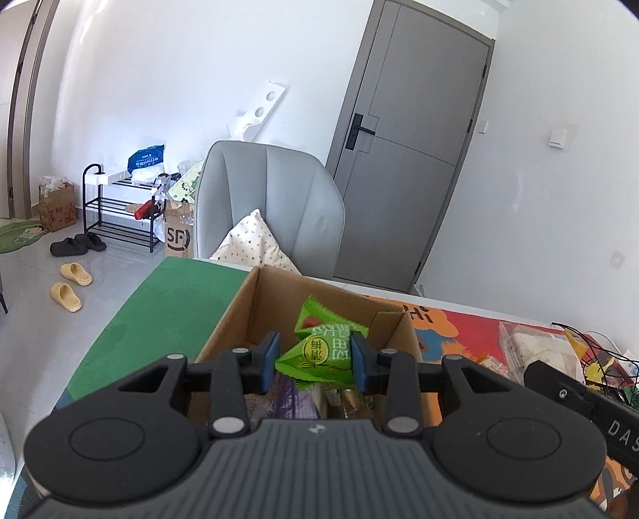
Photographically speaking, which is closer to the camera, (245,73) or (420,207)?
(245,73)

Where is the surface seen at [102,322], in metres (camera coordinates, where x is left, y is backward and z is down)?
(1.001, -1.114, 0.257)

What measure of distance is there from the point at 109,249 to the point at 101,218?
1.241ft

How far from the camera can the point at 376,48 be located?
55.53 inches

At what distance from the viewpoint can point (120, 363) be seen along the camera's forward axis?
0.777 ft

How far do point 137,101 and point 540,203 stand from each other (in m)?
2.37

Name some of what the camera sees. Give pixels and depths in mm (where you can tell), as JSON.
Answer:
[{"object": "open cardboard box", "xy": [255, 303]}, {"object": "puffy green pouch", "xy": [319, 353], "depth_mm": 131}]

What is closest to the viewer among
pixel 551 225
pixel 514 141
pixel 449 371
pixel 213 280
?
pixel 449 371

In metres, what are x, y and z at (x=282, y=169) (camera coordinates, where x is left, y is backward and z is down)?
(0.099, -0.847, -0.292)

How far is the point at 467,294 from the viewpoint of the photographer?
1470 millimetres

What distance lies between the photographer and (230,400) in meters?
0.07

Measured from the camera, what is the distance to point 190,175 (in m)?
1.41

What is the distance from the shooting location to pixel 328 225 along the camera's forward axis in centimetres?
89.5

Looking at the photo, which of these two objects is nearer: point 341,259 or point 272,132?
point 272,132

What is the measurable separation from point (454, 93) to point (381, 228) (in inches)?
41.81

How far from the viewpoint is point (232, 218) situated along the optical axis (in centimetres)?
76.2

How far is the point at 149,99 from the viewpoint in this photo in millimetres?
1487

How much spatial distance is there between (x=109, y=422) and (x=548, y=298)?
1289 millimetres
